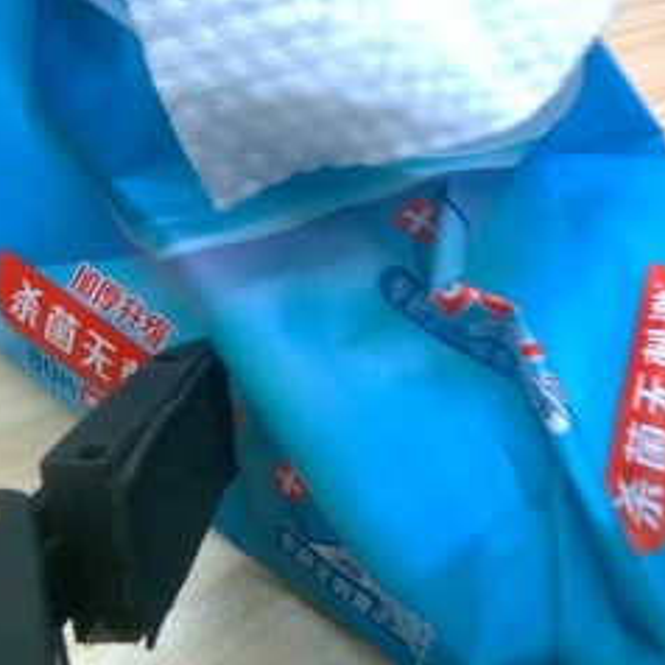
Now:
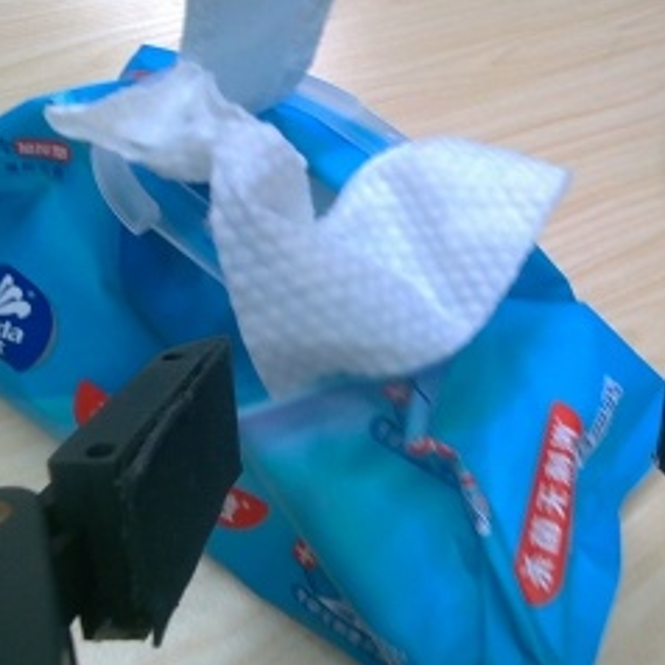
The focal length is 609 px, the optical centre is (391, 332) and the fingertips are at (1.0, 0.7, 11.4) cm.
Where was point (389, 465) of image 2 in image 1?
[410, 340]
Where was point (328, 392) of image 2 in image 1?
[313, 224]
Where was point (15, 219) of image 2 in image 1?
out of view
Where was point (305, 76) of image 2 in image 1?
out of view
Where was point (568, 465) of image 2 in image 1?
out of view
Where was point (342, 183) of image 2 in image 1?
out of view
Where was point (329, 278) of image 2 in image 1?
out of view
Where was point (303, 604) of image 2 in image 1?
[290, 555]
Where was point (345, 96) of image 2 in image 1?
out of view
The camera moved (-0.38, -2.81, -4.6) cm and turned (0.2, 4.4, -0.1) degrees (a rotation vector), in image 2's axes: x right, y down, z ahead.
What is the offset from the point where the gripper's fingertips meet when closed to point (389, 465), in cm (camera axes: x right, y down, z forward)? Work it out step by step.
Match in image 1: (410, 340)
Lens distortion: small
Corrected for the turn = (410, 340) rotated by (-0.2, -4.4, 0.1) degrees = (363, 342)
Shift in y = 342 - 465 = -123 px
Pixels from centre = 342 - 332 = 10 px
Depth = (focal length * move down - pixels from centre * move ahead) / shift = (609 * (-2.81) - 10 * (-4.6)) / (-123) = (-1711.29 - (-46)) / (-123) = -1665.29 / (-123) = 13.5 cm
Right of the camera = (x - centre x) * depth / focal length = (389 - 391) * 13.5 / 609 = 0.0 cm
Down from the camera = (y - centre y) * depth / focal length = (465 - 332) * 13.5 / 609 = 2.9 cm
Offset = (right, down, depth) - fingertips = (0.0, 2.9, 13.5) - (1.0, 0.7, 11.4) = (-1.0, 2.2, 2.1) cm
Between the fingers? no
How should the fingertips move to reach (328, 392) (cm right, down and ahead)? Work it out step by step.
Match in image 1: (313, 224)
Lens distortion: small
Corrected for the turn = (313, 224) rotated by (-0.2, -4.4, 0.1) degrees = (265, 225)
Shift in y = 225 - 392 = -167 px
Pixels from centre = 225 - 332 = -107 px
Depth = (focal length * move down - pixels from centre * move ahead) / shift = (609 * (-2.81) - (-107) * (-4.6)) / (-167) = (-1711.29 - 492.2) / (-167) = -2203.49 / (-167) = 13.2 cm
Right of the camera = (x - centre x) * depth / focal length = (328 - 391) * 13.2 / 609 = -1.4 cm
Down from the camera = (y - centre y) * depth / focal length = (392 - 332) * 13.2 / 609 = 1.3 cm
Offset = (right, down, depth) - fingertips = (-1.4, 1.3, 13.2) - (1.0, 0.7, 11.4) = (-2.4, 0.6, 1.8) cm
Between the fingers? no
